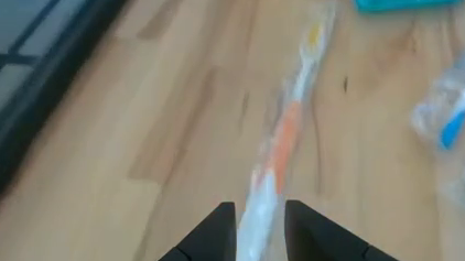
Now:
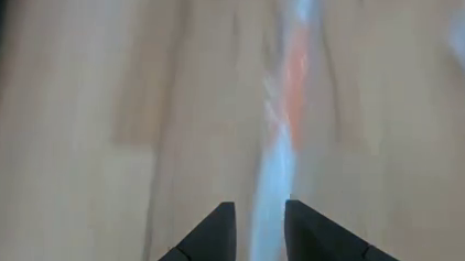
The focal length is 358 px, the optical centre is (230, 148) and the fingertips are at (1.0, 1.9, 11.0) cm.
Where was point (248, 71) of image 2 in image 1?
[251, 135]
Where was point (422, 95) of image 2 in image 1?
[390, 162]
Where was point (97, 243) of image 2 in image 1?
[93, 258]
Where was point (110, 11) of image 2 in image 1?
[151, 86]
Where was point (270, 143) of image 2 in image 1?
[258, 187]
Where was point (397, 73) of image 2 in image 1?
[370, 144]
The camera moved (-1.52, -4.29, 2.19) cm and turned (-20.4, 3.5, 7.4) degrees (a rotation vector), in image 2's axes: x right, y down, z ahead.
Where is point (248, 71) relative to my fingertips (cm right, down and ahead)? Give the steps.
Match in image 1: (251, 135)
Lens distortion: small
Without the rotation = (251, 135) rotated by (20.4, -3.5, -7.4) degrees = (219, -1)
Disparity in y = -1 - 71 = -72 px
Pixels from centre = -1 - 148 = -149 px
Depth = (focal length * move down - pixels from centre * move ahead) / disparity = (358 * (-4.29) - (-149) * 2.19) / (-72) = (-1535.82 - (-326.31)) / (-72) = -1209.51 / (-72) = 16.8 cm
Right of the camera = (x - centre x) * depth / focal length = (248 - 230) * 16.8 / 358 = 0.8 cm
Down from the camera = (y - centre y) * depth / focal length = (71 - 148) * 16.8 / 358 = -3.6 cm
Offset = (right, down, depth) - fingertips = (0.8, -3.6, 16.8) - (1.0, 1.9, 11.0) = (-0.2, -5.5, 5.8) cm
Is that point where the fingertips would close? no
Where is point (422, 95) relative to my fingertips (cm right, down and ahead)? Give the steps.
Match in image 1: (390, 162)
Lens distortion: small
Without the rotation = (390, 162) rotated by (20.4, -3.5, -7.4) degrees = (365, 11)
Disparity in y = 11 - 95 = -84 px
Pixels from centre = 11 - 148 = -137 px
Depth = (focal length * move down - pixels from centre * move ahead) / disparity = (358 * (-4.29) - (-137) * 2.19) / (-84) = (-1535.82 - (-300.03)) / (-84) = -1235.79 / (-84) = 14.7 cm
Right of the camera = (x - centre x) * depth / focal length = (422 - 230) * 14.7 / 358 = 7.9 cm
Down from the camera = (y - centre y) * depth / focal length = (95 - 148) * 14.7 / 358 = -2.2 cm
Offset = (right, down, depth) - fingertips = (7.9, -2.2, 14.7) - (1.0, 1.9, 11.0) = (6.9, -4.1, 3.7) cm
Is that point where the fingertips would close? no
